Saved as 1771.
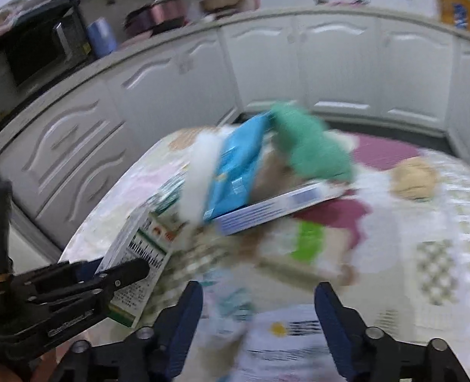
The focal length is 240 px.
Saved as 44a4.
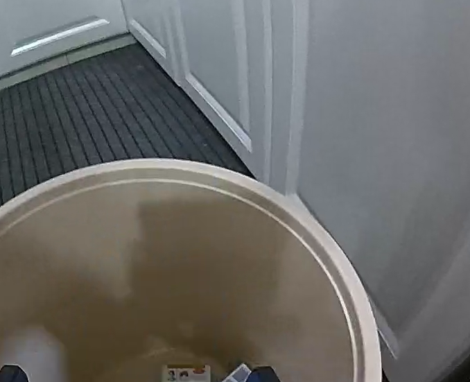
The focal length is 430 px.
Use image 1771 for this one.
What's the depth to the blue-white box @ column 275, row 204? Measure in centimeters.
20.7
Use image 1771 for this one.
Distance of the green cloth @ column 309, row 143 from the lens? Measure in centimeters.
23.2
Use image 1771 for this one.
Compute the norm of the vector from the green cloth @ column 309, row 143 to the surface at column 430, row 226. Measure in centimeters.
15.7
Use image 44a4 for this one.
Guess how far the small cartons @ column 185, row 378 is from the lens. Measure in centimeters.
39.6
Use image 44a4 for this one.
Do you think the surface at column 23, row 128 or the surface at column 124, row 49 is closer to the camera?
surface at column 23, row 128
